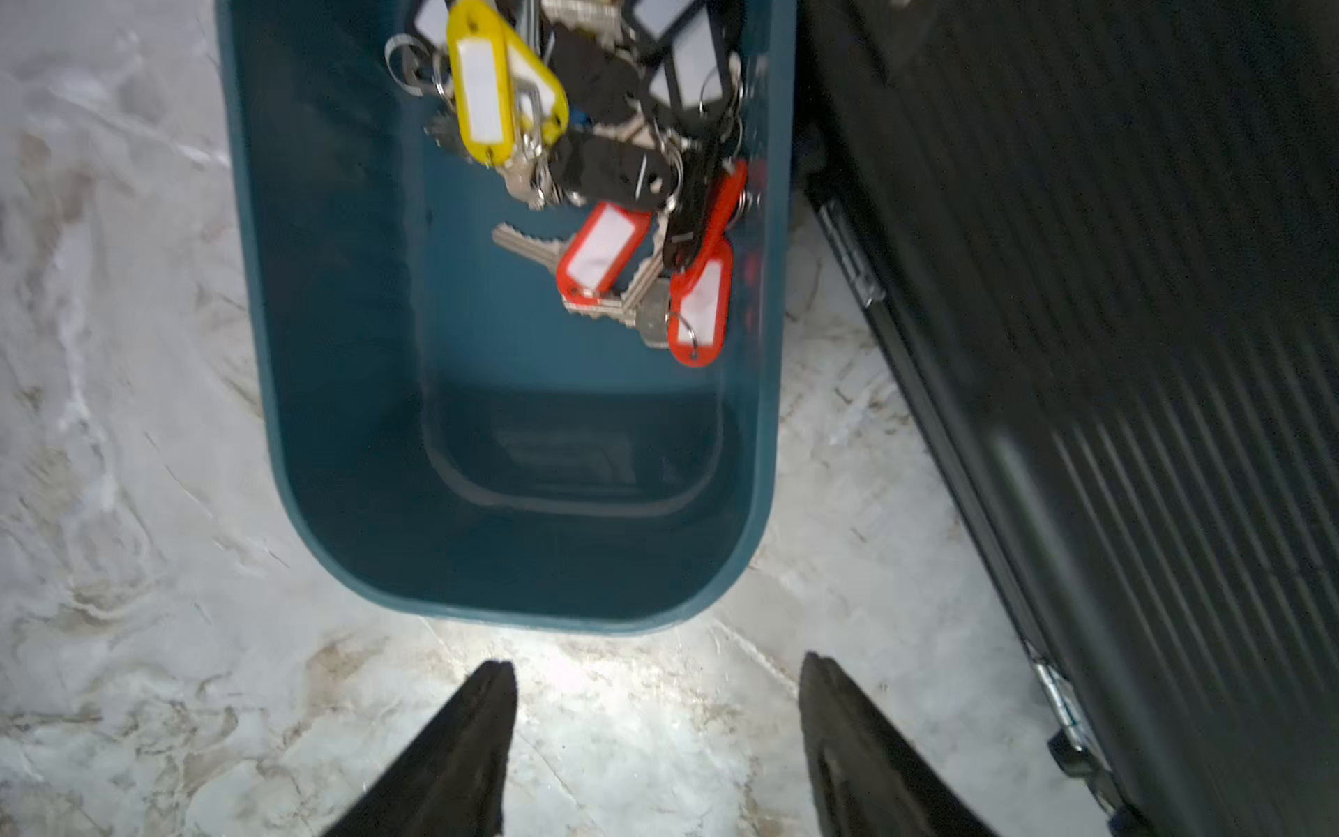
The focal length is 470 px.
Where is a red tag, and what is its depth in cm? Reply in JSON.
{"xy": [602, 249], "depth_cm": 19.0}
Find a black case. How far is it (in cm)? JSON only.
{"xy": [1086, 289], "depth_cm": 11.5}
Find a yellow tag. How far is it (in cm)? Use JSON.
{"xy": [482, 81], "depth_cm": 17.5}
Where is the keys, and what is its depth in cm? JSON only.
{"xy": [616, 180], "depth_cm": 18.3}
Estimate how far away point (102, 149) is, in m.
0.228
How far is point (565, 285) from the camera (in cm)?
19.3
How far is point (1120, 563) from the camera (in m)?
0.123
